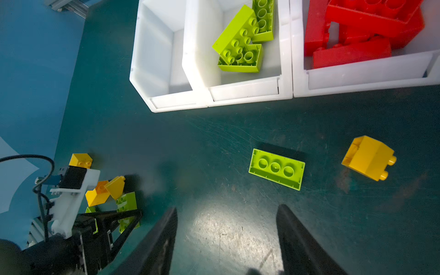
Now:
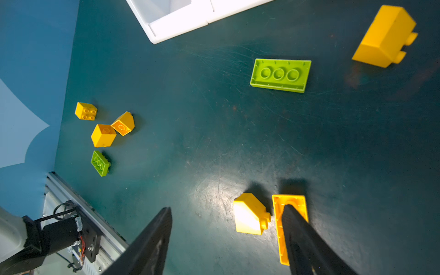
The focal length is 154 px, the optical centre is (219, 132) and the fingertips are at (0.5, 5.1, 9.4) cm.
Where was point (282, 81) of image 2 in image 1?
[279, 175]
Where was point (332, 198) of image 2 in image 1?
out of view
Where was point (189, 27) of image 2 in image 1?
[189, 106]
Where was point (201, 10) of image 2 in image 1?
[202, 97]
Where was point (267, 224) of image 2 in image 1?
out of view
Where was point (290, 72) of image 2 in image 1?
[286, 168]
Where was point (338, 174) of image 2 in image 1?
out of view
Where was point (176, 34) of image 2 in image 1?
[176, 109]
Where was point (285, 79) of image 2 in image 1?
[281, 174]
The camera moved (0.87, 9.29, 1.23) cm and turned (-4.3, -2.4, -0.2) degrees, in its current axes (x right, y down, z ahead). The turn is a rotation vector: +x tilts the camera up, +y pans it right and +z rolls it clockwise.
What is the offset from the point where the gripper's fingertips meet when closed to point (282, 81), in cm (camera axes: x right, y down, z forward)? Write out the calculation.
Match in image 1: (279, 175)
Lens distortion: small, but non-square pixels can throw off triangulation
Depth by eye ≈ 18.5 cm
Right of the camera ≈ 7.7 cm
Down from the camera ≈ -5.7 cm
From the fingertips = (right, down, depth) - fingertips = (7.7, -5.7, 18.5) - (0.5, 5.1, 9.4) = (7.2, -10.8, 9.1) cm
Between the fingers? no
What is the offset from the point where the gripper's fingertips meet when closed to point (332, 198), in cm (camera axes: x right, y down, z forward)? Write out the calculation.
Match in image 1: out of view, so can't triangulate
Depth by eye ≈ 16.2 cm
Right of the camera ≈ 11.9 cm
Down from the camera ≈ 6.5 cm
From the fingertips = (right, down, depth) - fingertips = (11.9, 6.5, 16.2) - (0.5, 5.1, 9.4) = (11.4, 1.4, 6.8) cm
Between the fingers? no
